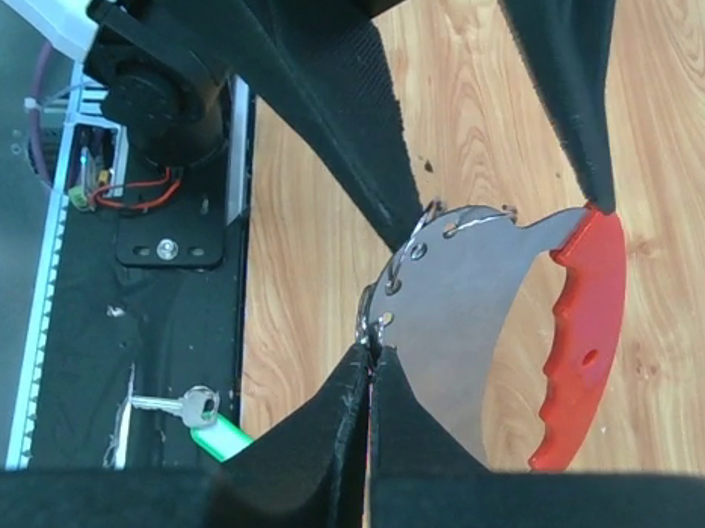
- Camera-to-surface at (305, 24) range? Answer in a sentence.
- Looking through the camera, the surface at (305, 24) is about 14.9 centimetres away.
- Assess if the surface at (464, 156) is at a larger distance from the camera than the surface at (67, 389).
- Yes
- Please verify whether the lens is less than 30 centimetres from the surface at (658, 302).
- No
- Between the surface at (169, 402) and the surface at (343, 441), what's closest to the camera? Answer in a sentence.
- Comparing how far the surface at (169, 402) and the surface at (343, 441) are from the camera, the nearer is the surface at (343, 441).
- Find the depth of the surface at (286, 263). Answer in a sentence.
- The surface at (286, 263) appears at a camera distance of 45.2 centimetres.
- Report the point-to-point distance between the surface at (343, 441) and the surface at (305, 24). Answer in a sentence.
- The 3D distance between the surface at (343, 441) and the surface at (305, 24) comes to 9.9 centimetres.
